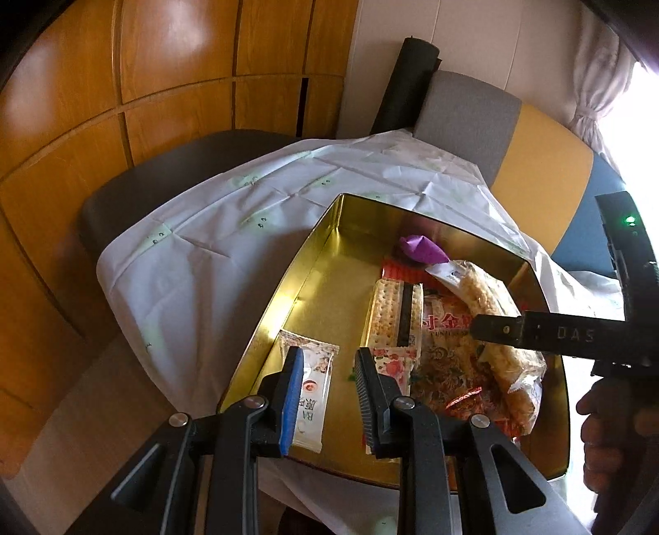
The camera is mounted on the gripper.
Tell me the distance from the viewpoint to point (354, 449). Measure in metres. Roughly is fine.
around 0.15 m

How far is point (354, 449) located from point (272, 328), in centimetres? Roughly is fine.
around 11 cm

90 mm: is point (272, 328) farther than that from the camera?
yes

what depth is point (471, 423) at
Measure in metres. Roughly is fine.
around 0.06 m

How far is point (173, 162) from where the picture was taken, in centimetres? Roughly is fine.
around 44 cm

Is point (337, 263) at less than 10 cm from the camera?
no

